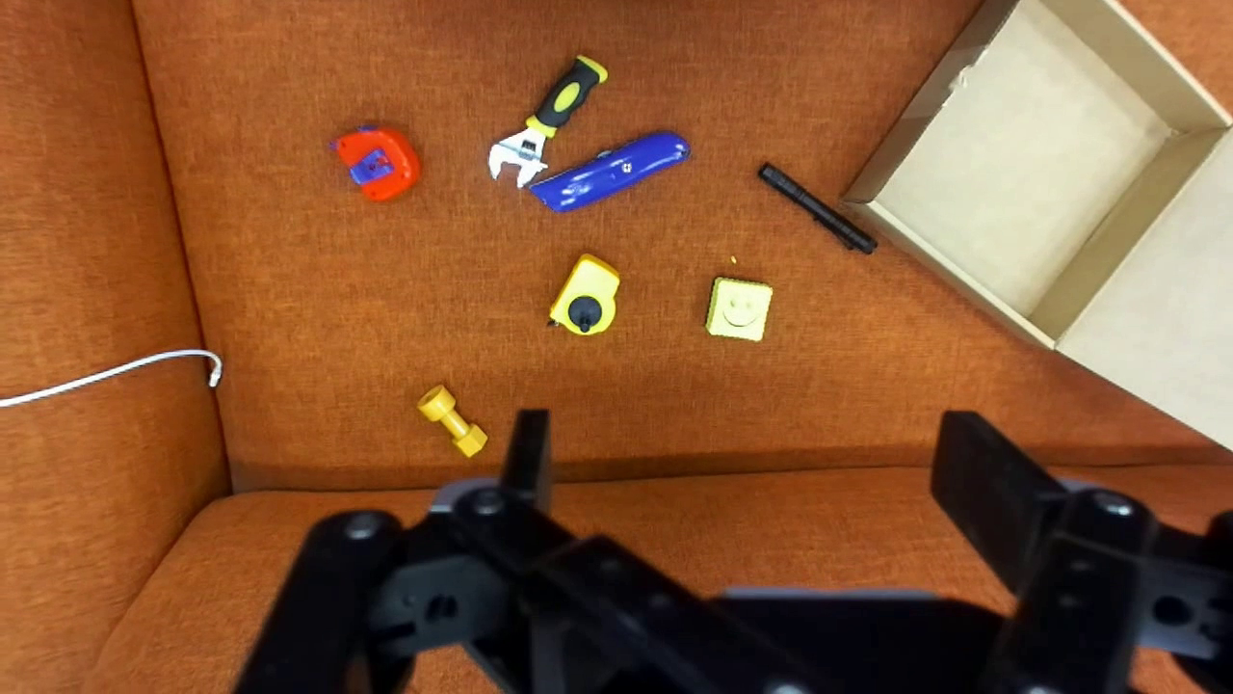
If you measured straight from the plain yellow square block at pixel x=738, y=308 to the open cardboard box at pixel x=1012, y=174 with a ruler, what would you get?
28.2 centimetres
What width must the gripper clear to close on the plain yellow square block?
5.5 centimetres
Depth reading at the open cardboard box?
64.9 centimetres
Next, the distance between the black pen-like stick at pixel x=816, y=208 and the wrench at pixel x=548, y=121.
24.6 centimetres
